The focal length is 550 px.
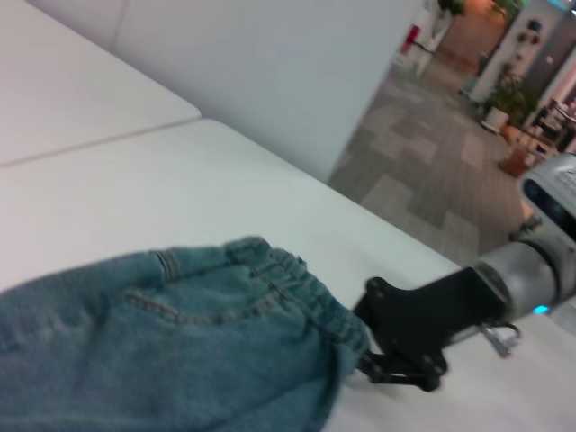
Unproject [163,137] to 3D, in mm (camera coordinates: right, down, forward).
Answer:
(-143, -99, 663)

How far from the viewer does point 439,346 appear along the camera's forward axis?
38.2 cm

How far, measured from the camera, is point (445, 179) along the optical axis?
3.12 m

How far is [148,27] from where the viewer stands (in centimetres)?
81.6

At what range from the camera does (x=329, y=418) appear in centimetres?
37.7

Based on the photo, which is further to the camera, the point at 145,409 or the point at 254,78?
the point at 254,78

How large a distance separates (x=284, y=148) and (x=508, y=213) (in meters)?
2.63

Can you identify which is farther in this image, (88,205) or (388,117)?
(388,117)

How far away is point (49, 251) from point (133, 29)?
527mm

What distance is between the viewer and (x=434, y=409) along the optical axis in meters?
0.43

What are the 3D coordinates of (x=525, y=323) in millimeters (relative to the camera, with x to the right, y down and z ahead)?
(283, 122, 643)

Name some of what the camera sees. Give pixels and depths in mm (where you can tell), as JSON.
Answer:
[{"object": "tiled floor", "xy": [432, 172], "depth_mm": 3116}, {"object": "waist", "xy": [306, 288]}]

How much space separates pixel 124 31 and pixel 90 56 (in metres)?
0.07

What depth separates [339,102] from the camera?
72.7 centimetres

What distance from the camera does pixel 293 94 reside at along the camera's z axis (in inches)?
29.58

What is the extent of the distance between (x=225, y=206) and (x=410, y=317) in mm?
253

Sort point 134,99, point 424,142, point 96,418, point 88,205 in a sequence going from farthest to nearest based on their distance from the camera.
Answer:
point 424,142 → point 134,99 → point 88,205 → point 96,418

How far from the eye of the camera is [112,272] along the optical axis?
1.276 ft
